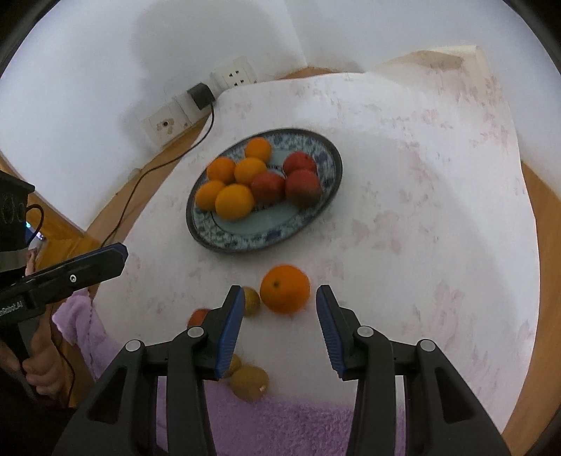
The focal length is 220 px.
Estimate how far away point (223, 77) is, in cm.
37.0
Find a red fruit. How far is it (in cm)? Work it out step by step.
Pixel: (297, 160)
Endpoints: (282, 164), (314, 161)
Apparent span = sqrt((314 - 282)^2 + (164 - 161)^2) = 32 px
Physical span ≈ 3.0 cm
Distance from the camera = focal length * physical span / apparent span = 220 * 3.0 / 32 = 20.6 cm
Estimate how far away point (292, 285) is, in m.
0.139
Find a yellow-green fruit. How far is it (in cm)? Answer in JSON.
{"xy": [250, 380], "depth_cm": 12.0}
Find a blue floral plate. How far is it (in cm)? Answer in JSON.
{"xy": [267, 225], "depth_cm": 19.9}
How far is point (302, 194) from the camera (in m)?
0.175
